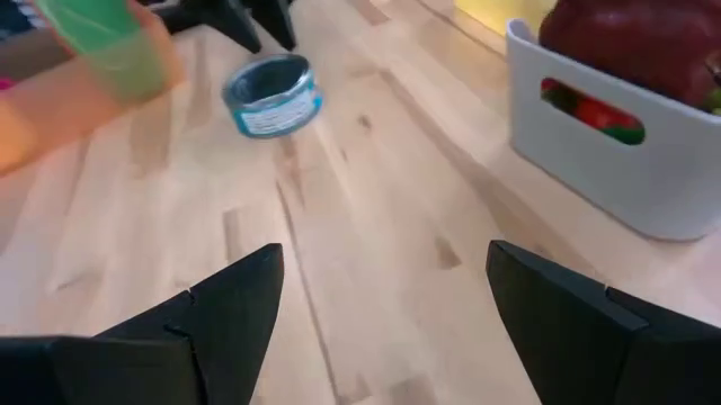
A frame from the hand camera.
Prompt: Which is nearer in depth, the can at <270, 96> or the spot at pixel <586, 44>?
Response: I'd say the spot at pixel <586, 44>.

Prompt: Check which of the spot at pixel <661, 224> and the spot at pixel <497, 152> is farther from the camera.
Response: Probably the spot at pixel <497, 152>.

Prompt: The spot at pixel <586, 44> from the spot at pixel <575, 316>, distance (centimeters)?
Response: My estimate is 14.6 cm.

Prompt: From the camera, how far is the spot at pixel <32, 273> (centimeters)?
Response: 26.9 cm or so.

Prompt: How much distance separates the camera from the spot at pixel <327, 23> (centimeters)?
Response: About 45.9 cm from the camera.

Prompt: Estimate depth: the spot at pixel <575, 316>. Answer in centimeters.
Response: 7.0 cm from the camera.

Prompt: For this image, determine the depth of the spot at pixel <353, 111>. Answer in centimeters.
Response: Its depth is about 32.2 cm.

